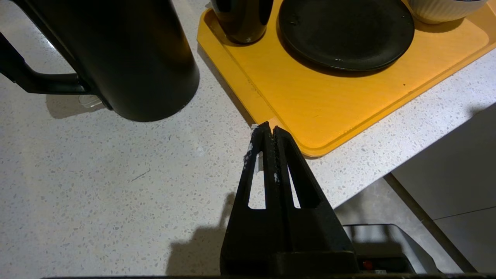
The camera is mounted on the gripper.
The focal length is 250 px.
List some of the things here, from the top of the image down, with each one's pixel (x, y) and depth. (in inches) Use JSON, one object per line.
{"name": "black cup", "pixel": [242, 21], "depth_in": 14.2}
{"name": "black plate", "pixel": [354, 35], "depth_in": 15.7}
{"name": "black pitcher", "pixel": [136, 56], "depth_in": 10.5}
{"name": "yellow tray", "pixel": [322, 112], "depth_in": 13.8}

